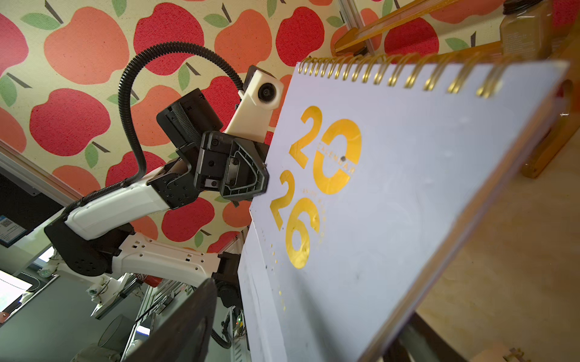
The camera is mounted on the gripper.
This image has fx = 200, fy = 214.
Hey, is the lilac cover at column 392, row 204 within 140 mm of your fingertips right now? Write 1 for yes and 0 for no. 1
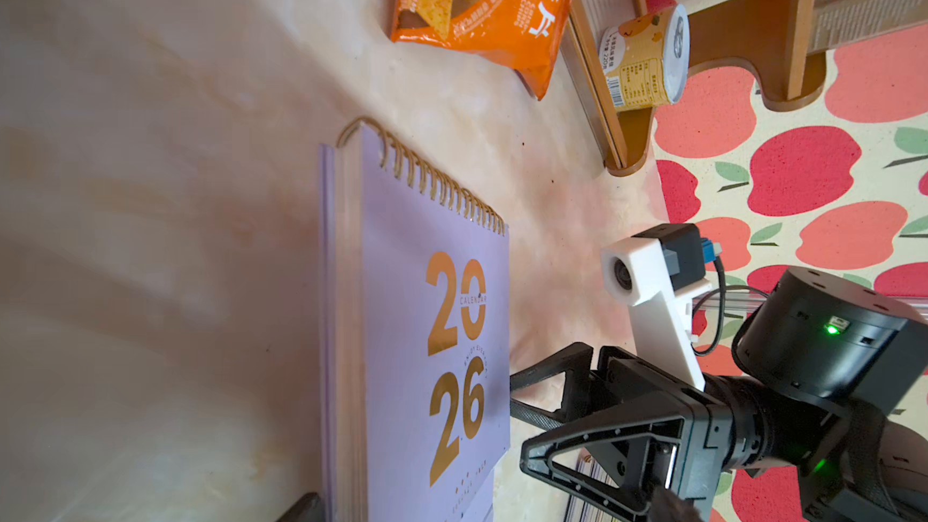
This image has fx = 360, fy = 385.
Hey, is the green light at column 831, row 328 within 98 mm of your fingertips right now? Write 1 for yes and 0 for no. 0
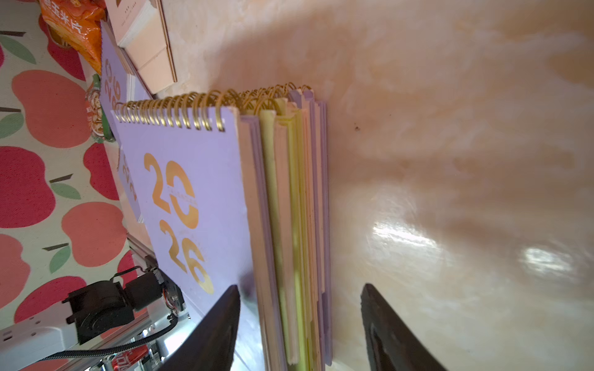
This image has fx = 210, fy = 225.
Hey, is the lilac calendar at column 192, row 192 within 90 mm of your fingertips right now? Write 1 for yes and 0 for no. 1
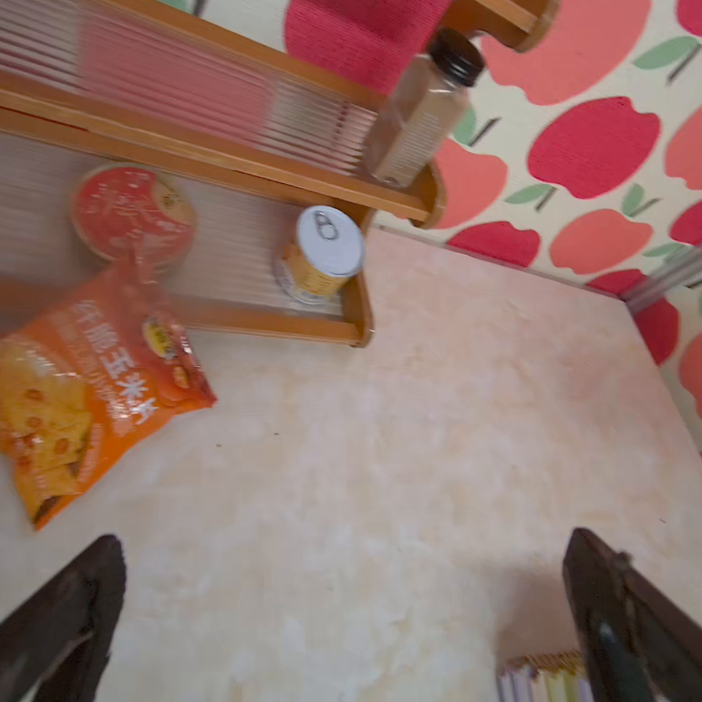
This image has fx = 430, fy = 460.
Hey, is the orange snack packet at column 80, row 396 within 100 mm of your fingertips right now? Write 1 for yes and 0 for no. 0
